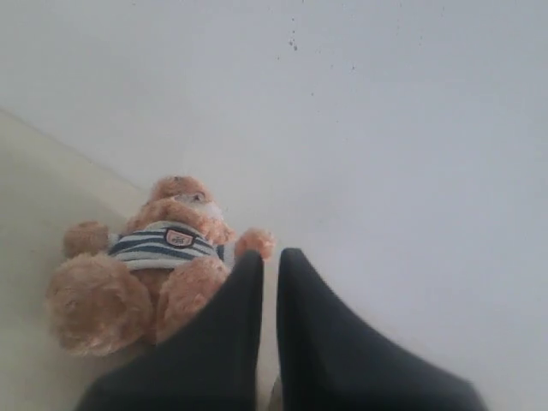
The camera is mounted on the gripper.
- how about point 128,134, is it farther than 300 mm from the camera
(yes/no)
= Yes.
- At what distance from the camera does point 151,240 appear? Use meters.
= 0.430
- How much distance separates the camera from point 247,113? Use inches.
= 25.2
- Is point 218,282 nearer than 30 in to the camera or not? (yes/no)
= Yes.
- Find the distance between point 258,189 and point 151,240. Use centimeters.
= 28.7
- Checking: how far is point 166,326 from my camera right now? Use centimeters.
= 31.0
